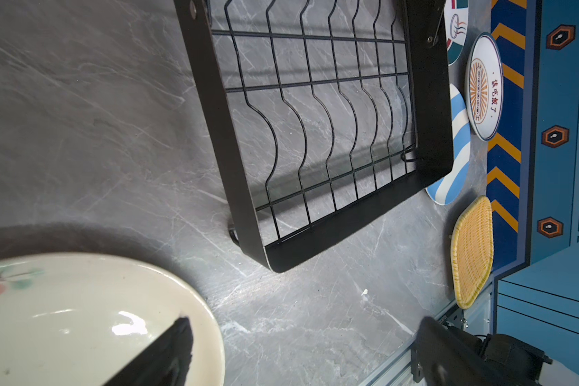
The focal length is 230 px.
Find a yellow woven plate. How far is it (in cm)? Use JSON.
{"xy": [472, 246], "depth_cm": 50.5}
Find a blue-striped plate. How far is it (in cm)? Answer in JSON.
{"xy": [445, 190], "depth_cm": 43.7}
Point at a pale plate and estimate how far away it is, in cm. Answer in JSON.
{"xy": [484, 80], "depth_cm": 51.6}
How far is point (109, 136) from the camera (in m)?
0.156
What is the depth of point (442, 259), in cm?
46.5
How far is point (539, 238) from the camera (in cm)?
56.6
